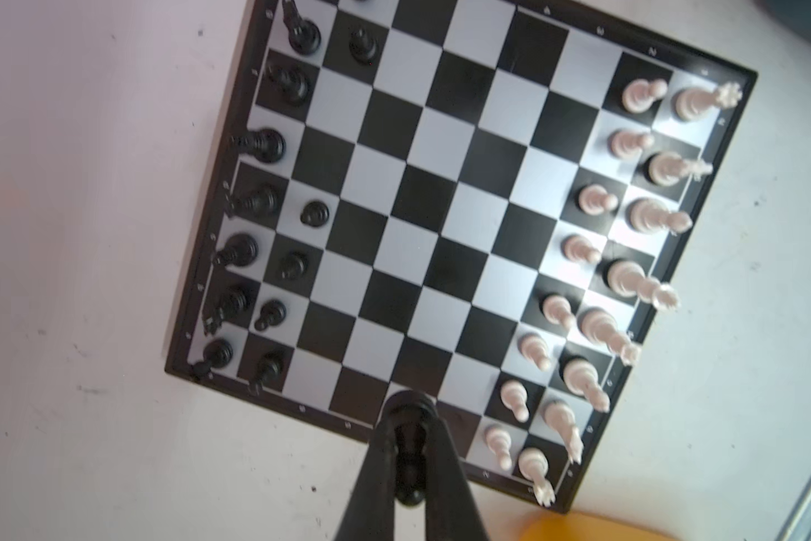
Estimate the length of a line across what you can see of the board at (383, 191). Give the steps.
Real size ≈ 24.5 cm
Edges: (223, 129), (604, 277)
Size in the image = √((604 - 223)² + (277 - 129)²) = 409 px
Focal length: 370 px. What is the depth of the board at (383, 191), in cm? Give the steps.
Depth = focal length · real size / size in the image = 370 · 24.5 / 409 = 22.2 cm
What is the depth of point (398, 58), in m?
0.214
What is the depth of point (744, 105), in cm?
21.4
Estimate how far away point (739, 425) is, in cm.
25.7
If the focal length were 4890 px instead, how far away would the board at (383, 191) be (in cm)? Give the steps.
Depth = focal length · real size / size in the image = 4890 · 24.5 / 409 = 292.9 cm
